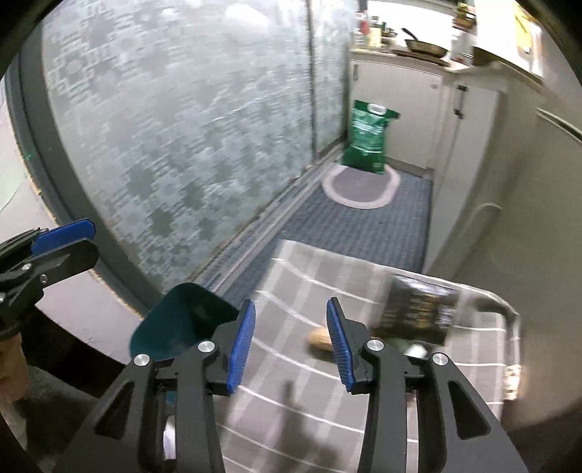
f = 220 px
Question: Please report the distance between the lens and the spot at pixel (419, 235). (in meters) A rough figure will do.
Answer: Looking through the camera, the spot at pixel (419, 235) is about 0.87 m away.

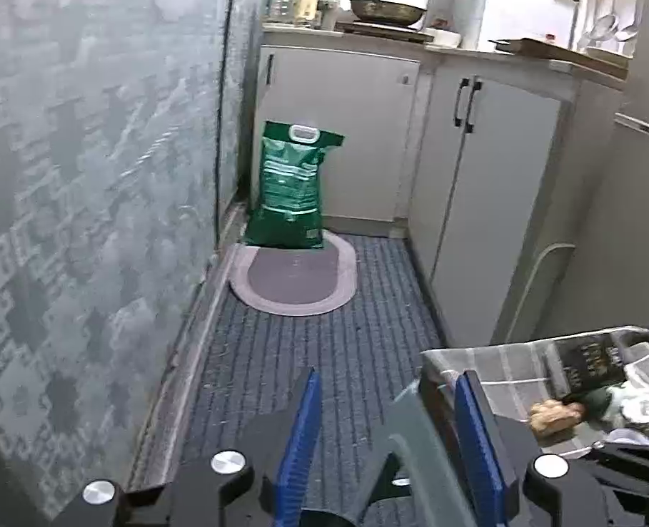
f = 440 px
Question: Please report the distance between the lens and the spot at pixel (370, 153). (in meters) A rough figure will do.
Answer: Looking through the camera, the spot at pixel (370, 153) is about 1.50 m away.

